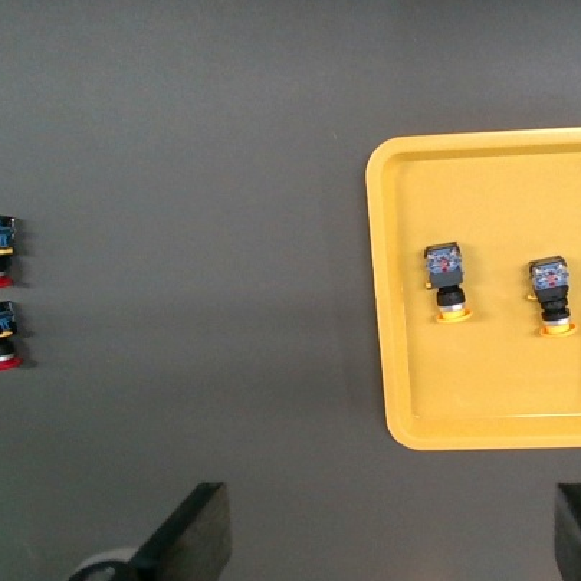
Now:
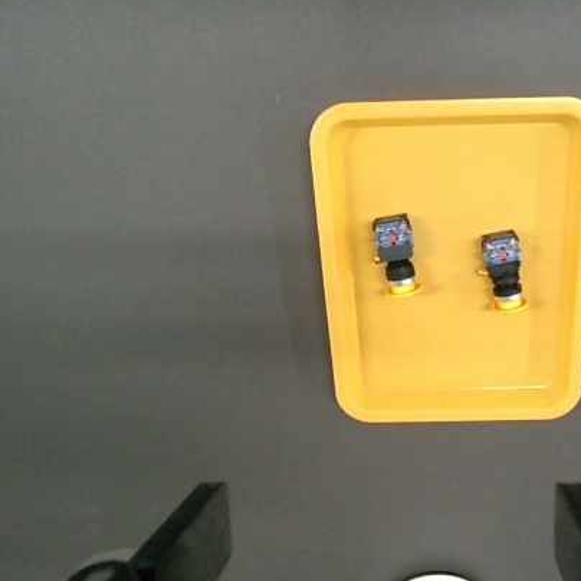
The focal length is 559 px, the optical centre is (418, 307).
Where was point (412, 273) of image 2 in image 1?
[462, 299]
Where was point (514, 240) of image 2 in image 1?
[562, 265]
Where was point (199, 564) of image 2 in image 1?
on the gripper
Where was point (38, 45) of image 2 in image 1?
[120, 95]
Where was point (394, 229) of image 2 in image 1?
[445, 256]
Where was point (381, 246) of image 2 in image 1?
[433, 272]
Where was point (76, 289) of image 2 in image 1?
[141, 320]
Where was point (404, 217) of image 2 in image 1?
[455, 245]
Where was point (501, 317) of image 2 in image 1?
[550, 341]
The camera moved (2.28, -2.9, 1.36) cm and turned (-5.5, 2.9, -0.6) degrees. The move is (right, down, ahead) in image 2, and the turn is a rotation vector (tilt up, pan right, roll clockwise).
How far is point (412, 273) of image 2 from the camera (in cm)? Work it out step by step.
Match in image 1: (462, 299)
Lens distortion: small
Corrected for the turn = (462, 299) rotated by (5.5, -2.9, 0.6) degrees = (434, 245)
Parallax in y = 245 - 273 = -28 px
Pixels from centre = 245 - 307 = -62 px
Depth = (focal length × move down - pixels from centre × move ahead) / parallax = (559 × (-2.9) - (-62) × 1.36) / (-28) = (-1621.1 - (-84.32)) / (-28) = -1536.78 / (-28) = 54.9 cm
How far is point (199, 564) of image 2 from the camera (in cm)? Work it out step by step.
Match in image 1: it moves with the camera, so can't triangulate
Estimated depth ≈ 13.1 cm
